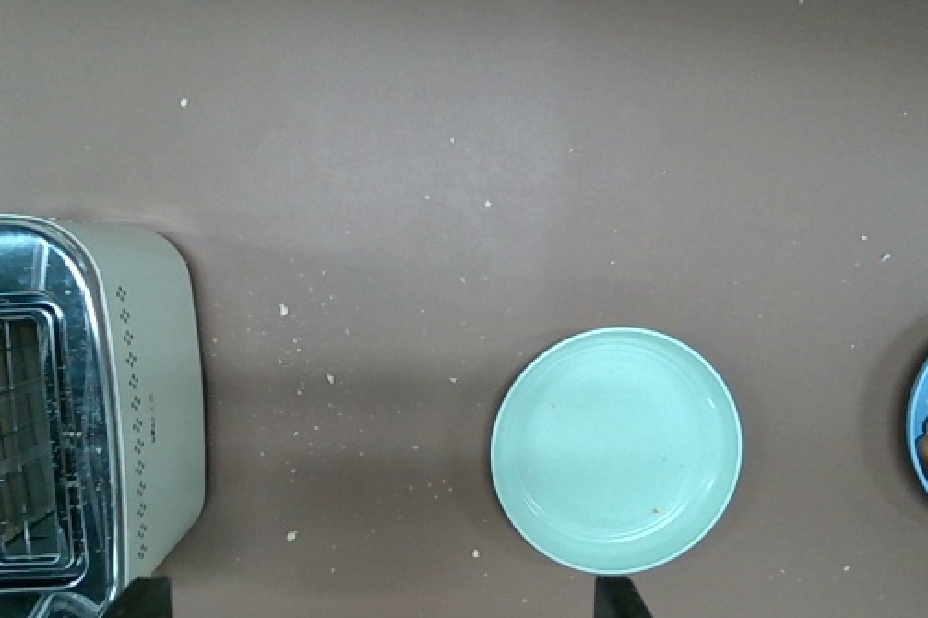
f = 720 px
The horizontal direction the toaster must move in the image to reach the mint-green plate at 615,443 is right.
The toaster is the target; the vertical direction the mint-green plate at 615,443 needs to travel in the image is up.
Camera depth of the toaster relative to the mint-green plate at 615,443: closer.
